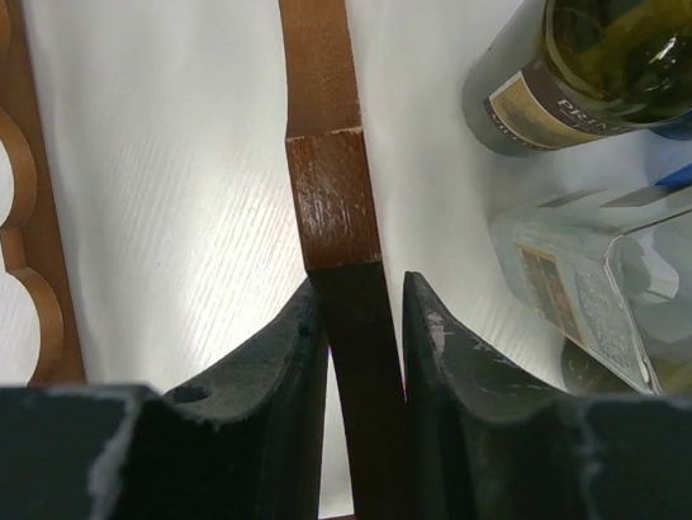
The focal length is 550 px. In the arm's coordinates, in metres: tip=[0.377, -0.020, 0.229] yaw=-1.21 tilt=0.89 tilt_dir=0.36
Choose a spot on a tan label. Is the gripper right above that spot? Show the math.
Tan label: at (538, 119)
Going straight down, the gripper lands at: (366, 285)
Gap right in the image ≈ 0.074 m
Gap up in the image ≈ 0.062 m
Image right, in the arm's axes = (cos(yaw), sin(yaw)) = (cos(-1.21), sin(-1.21)) = (0.353, -0.936)
Image up, in the arm's axes = (-sin(yaw), cos(yaw)) = (0.936, 0.353)
Move = gap right * image right + gap up * image up = 0.074 * (0.353, -0.936) + 0.062 * (0.936, 0.353) = (0.084, -0.047) m
Target = tip + move = (0.377, -0.020) + (0.084, -0.047) = (0.461, -0.067) m
Length of the move = sqrt(0.084^2 + (-0.047)^2) = 0.096 m
Lined up (within 0.02 m)? 0.096 >= 0.02, so no
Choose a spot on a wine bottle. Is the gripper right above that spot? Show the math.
Wine bottle: at (639, 31)
Going straight down, the gripper lands at: (366, 285)
Gap right in the image ≈ 0.083 m
Gap up in the image ≈ 0.076 m
Image right, in the arm's axes = (cos(yaw), sin(yaw)) = (cos(-1.21), sin(-1.21)) = (0.353, -0.936)
Image up, in the arm's axes = (-sin(yaw), cos(yaw)) = (0.936, 0.353)
Move = gap right * image right + gap up * image up = 0.083 * (0.353, -0.936) + 0.076 * (0.936, 0.353) = (0.100, -0.051) m
Target = tip + move = (0.377, -0.020) + (0.100, -0.051) = (0.477, -0.071) m
Length of the move = sqrt(0.100^2 + (-0.051)^2) = 0.112 m
Lined up (within 0.02 m)? 0.112 >= 0.02, so no
